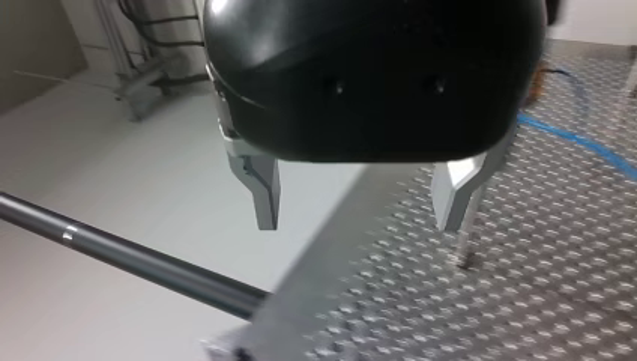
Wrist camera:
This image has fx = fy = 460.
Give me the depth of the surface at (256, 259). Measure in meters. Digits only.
1.362

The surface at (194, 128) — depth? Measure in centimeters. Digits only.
194.1

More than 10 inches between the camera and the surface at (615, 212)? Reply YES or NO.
YES

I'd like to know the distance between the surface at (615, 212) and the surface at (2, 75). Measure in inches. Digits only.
99.9

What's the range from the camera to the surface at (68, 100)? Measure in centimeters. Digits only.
223.9

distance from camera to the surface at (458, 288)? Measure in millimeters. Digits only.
371

